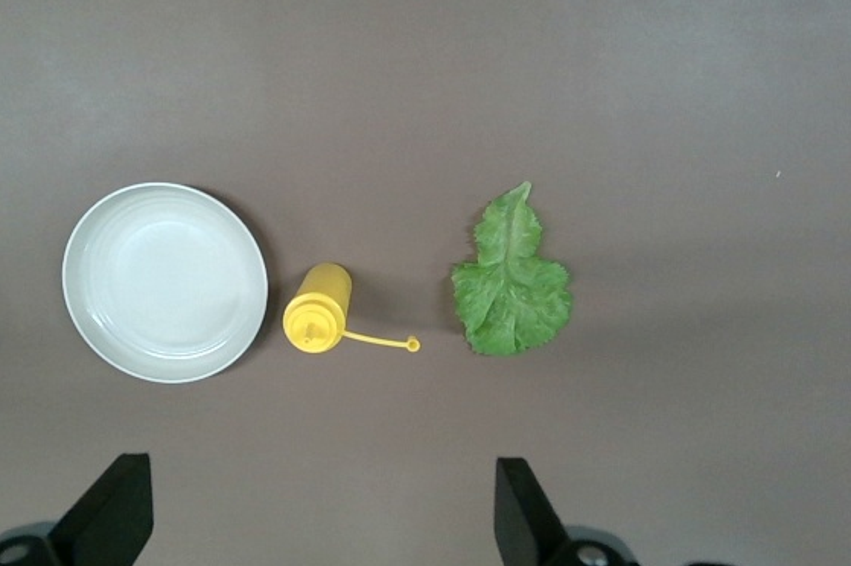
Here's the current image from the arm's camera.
If a zoomed-in crop is centered on the yellow squeeze bottle at (314, 320) and I want it on the lettuce leaf instead, which way do I slide the crop, left or right?
1) left
2) right
Answer: 2
Which direction, left or right, is a sideways-moving arm going if it passes over the yellow squeeze bottle at (314, 320) before the lettuce leaf?
1) right
2) left
Answer: 1
